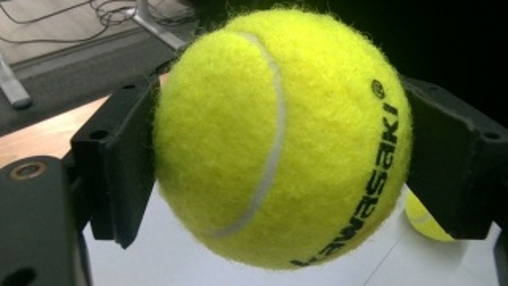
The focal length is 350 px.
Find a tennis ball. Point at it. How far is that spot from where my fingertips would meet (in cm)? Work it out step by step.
Where the fingertips would meet: pixel (268, 115), depth ≈ 10.8 cm
Tennis ball: pixel (283, 116), depth ≈ 5.8 cm
Forward = object depth − fingertip depth = 5.8 − 10.8 = -5.0 cm
Right of the fingertips ≈ 0.0 cm
Down from the fingertips ≈ 0.2 cm
Total distance = √(forward² + right² + down²) = √((-5.0)² + 0.0² + 0.2²) = 5.0 cm
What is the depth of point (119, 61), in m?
1.68
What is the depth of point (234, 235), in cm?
6.8
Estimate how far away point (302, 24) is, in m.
0.07
